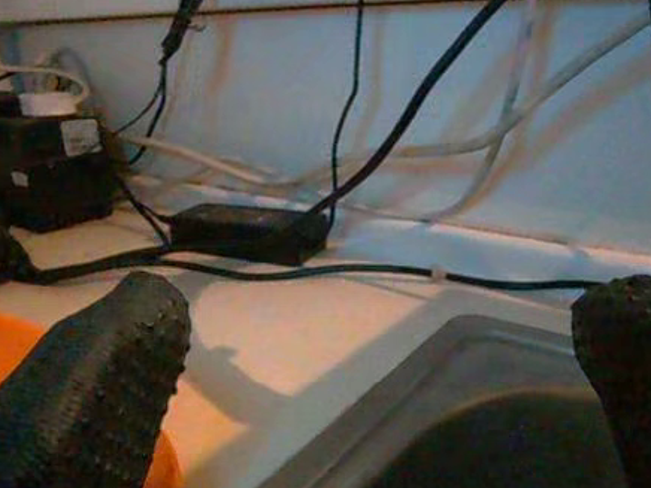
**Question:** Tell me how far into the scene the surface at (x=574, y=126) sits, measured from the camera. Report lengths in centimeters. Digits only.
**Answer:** 36.8

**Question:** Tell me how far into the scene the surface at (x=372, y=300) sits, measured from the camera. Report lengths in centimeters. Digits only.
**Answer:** 42.1

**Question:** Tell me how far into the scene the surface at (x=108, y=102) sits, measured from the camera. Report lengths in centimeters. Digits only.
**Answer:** 64.8

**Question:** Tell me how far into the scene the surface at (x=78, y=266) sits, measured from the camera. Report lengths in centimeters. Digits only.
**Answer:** 46.4

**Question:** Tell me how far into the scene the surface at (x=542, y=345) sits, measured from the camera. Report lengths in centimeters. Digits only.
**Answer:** 35.5

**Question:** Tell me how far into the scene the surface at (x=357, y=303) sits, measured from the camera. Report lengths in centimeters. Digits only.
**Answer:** 41.7

